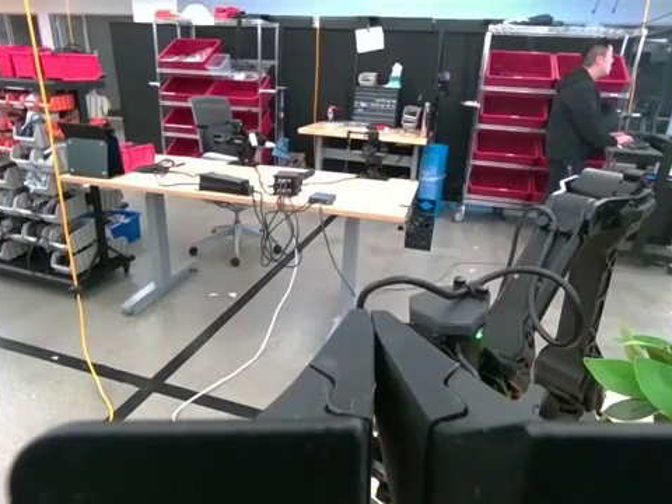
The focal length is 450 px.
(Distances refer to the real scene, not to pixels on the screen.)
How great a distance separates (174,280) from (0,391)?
45.60 inches

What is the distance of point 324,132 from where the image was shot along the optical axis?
14.377ft

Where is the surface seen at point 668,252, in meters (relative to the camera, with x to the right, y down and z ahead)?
(2.618, 0.006, 3.573)

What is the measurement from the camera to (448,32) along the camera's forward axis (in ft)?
14.299

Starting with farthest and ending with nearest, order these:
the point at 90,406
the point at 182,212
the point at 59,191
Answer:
the point at 182,212 → the point at 59,191 → the point at 90,406

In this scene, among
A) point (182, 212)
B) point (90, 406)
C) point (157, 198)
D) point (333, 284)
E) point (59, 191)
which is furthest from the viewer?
point (182, 212)

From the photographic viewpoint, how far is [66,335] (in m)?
2.315

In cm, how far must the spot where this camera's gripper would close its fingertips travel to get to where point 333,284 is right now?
297.9

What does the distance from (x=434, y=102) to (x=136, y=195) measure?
2839 millimetres

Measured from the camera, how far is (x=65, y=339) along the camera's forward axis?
2.288 metres

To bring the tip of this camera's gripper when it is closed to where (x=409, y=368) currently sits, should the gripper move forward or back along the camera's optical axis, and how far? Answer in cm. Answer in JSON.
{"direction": "back", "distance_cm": 3.6}

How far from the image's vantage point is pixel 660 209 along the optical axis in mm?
3541

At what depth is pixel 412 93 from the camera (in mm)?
4622

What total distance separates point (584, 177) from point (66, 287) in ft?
9.639

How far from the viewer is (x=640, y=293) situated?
316.6cm

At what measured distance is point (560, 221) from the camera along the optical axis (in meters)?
0.484

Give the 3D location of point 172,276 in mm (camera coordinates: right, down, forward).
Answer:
(-1056, 158, 2907)

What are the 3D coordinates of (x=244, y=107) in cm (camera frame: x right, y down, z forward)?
(-96.7, -152.1, 474.8)

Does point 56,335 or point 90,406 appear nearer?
point 90,406

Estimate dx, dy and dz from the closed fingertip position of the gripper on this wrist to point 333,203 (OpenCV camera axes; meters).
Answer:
(-0.021, -0.243, 1.990)

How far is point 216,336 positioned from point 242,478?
2502 mm

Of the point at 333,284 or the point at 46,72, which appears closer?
the point at 46,72

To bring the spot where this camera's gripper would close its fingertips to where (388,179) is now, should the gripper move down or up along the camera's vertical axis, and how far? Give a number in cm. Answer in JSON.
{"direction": "up", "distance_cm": 42.5}

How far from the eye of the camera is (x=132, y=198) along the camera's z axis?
12.086ft

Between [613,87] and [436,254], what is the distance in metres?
2.117

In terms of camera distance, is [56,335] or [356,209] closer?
[356,209]

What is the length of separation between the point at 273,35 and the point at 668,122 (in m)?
3.792
